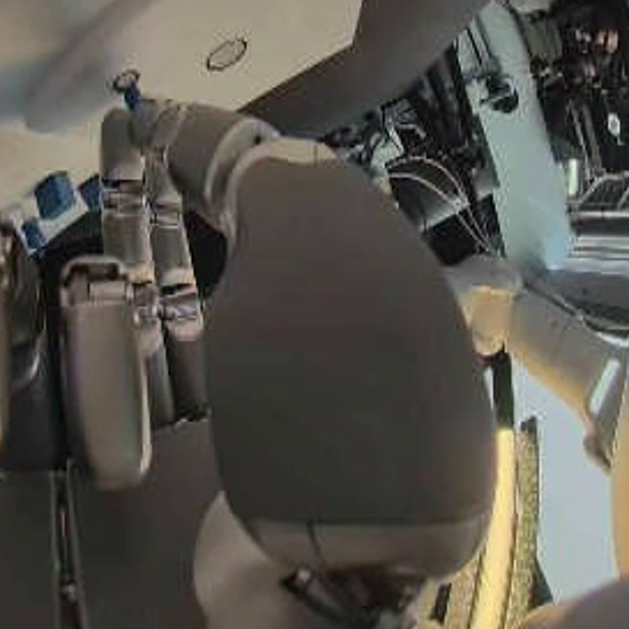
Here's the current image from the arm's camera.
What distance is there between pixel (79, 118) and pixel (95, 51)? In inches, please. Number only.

1.6

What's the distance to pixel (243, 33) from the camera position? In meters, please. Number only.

0.114

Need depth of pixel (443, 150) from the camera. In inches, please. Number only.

22.8

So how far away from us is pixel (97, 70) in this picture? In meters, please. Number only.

0.077

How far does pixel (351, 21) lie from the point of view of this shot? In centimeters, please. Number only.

16.6

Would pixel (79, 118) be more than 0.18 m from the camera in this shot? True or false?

False

